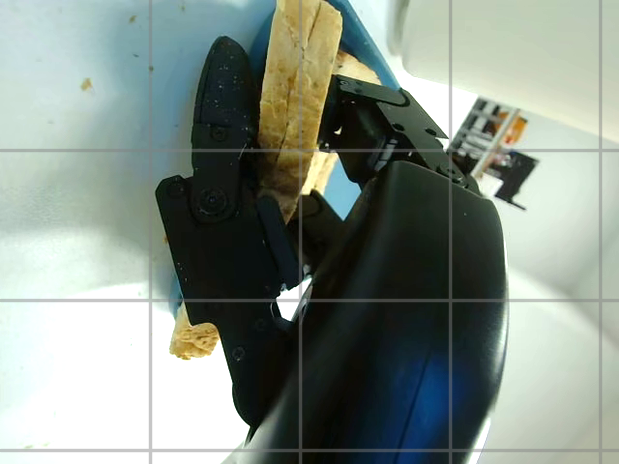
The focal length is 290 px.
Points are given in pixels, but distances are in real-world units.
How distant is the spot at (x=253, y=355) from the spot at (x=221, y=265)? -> around 2.3cm
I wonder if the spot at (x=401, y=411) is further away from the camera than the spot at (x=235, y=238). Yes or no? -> no
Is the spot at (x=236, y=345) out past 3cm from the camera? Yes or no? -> yes
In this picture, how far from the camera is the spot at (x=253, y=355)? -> around 6.9cm
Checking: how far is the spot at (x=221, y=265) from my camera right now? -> around 7.3cm
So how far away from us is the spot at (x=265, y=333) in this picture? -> around 7.0cm
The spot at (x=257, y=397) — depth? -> around 6.7cm
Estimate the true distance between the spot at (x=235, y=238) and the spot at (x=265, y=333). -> around 2.5cm
